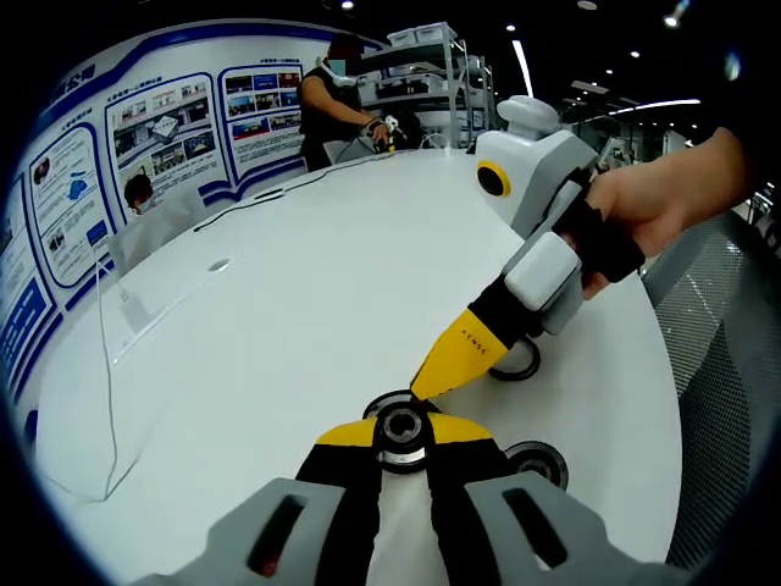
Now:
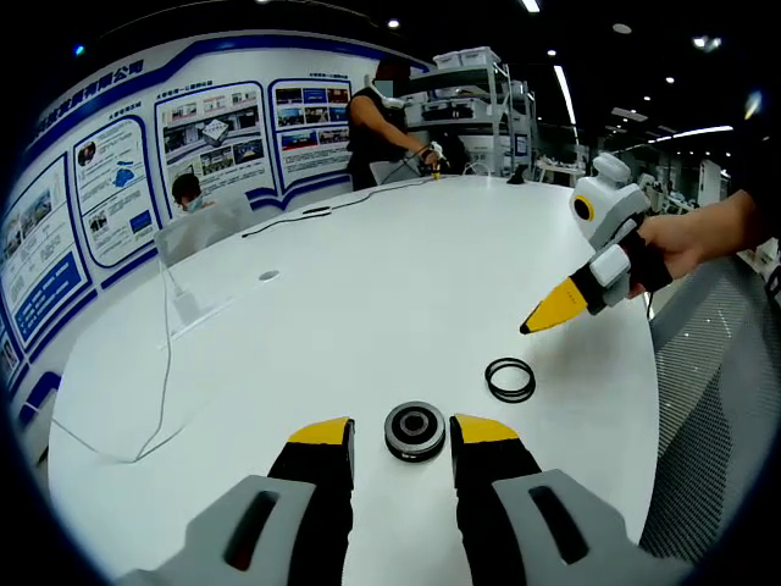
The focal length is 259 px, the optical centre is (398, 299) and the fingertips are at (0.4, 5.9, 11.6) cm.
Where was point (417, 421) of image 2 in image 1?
[406, 420]
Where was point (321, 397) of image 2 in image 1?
[278, 404]
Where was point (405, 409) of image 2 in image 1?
[389, 406]
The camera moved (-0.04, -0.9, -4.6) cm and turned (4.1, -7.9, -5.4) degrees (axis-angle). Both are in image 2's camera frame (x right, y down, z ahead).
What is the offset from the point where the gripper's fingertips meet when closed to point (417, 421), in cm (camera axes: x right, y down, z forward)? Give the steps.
Match in image 1: (406, 420)
Lens distortion: small
With the camera's turn undone = (406, 420) rotated by (-4.1, 7.9, 5.4) degrees = (430, 447)
Parallax in y = 447 - 421 = 26 px
Pixels from centre = 447 - 299 = 148 px
Depth = (focal length * move down - pixels from centre * move ahead) / parallax = (259 * (-0.9) - 148 * (-4.6)) / 26 = (-233.1 - (-680.8)) / 26 = 447.7 / 26 = 17.2 cm
Right of the camera ~ 1.4 cm
Down from the camera ~ 8.8 cm
From the fingertips = (right, down, depth) - fingertips = (1.4, 8.8, 17.2) - (0.4, 5.9, 11.6) = (1.0, 2.9, 5.6) cm
Would the fingertips close on that exact spot? no
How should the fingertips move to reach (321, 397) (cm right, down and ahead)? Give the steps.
Match in image 1: (278, 404)
Lens distortion: too large to triangulate
Depth ~ 21.0 cm
Right of the camera ~ -6.8 cm
Down from the camera ~ 8.7 cm
From the fingertips = (right, down, depth) - fingertips = (-6.8, 8.7, 21.0) - (0.4, 5.9, 11.6) = (-7.2, 2.8, 9.4) cm
Would the fingertips close on that exact spot? no
